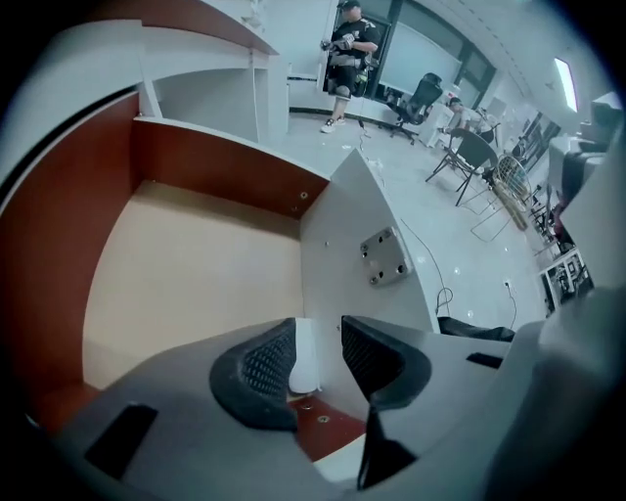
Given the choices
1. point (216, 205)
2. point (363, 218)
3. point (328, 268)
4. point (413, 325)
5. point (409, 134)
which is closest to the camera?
point (413, 325)

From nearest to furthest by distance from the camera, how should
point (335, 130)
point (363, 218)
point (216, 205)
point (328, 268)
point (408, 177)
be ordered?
point (363, 218) < point (328, 268) < point (216, 205) < point (408, 177) < point (335, 130)

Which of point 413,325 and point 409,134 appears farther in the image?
point 409,134

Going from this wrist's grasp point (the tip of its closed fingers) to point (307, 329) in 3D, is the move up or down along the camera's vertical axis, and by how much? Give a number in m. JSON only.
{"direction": "down", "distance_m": 0.045}

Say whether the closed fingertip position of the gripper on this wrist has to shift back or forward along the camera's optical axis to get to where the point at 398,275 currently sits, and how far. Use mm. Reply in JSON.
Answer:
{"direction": "back", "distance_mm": 20}

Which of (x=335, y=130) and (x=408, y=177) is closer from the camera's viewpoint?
(x=408, y=177)

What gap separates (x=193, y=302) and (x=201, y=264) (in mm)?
45

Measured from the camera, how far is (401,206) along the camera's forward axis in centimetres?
97.1

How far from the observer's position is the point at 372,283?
0.107 m

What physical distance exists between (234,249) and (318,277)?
0.115 meters

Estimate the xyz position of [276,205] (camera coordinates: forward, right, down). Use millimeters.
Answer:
(231, -62, -69)

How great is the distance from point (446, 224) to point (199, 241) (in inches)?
59.07

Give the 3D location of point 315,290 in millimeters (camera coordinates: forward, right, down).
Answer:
(178, 1, 52)

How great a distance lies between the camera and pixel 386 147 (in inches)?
61.87

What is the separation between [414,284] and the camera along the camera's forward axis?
3.27 inches

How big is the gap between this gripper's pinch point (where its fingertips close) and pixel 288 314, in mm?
85

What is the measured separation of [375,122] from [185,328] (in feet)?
11.152

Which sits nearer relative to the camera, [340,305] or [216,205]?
[340,305]

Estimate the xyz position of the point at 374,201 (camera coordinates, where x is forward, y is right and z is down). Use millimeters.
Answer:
(125, 54, -43)

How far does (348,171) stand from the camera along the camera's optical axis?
0.542ft

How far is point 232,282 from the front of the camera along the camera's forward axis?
0.161 metres

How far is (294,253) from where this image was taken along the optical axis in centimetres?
22.6

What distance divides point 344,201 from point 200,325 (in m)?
0.210

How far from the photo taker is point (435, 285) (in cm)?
70.9

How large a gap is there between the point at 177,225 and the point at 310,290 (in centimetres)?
19.4

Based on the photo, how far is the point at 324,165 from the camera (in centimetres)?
108.7

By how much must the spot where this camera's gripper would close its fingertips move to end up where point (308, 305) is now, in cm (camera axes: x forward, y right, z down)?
(7.3, -1.5, 2.1)
